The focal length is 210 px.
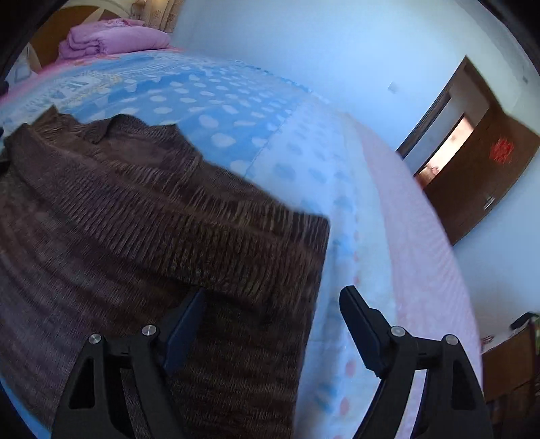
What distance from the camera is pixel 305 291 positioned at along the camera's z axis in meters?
0.144

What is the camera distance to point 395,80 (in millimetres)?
1313

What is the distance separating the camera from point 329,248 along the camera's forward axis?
0.669 feet

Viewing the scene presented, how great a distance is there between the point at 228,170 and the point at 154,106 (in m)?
0.209

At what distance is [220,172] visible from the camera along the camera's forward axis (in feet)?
0.618

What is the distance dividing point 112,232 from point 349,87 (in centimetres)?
214.1

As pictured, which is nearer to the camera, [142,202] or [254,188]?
[142,202]

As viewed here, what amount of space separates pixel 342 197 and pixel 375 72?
6.540ft

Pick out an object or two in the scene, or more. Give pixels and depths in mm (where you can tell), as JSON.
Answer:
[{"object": "bedspread", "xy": [422, 253], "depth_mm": 314}, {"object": "brown open door", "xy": [479, 162]}]

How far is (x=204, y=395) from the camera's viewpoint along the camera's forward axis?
80mm

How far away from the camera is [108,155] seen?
0.473 ft

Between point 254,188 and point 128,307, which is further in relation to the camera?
point 254,188

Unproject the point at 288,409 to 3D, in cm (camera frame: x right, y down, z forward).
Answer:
(0.9, 10.3, 8.8)

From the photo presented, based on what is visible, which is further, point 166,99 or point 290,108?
point 290,108

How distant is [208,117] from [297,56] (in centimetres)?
187.7

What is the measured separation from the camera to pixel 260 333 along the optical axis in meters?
0.114

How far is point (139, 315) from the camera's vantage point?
0.300 ft

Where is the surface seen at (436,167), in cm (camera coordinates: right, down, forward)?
(328.5, -131.8, 305.3)
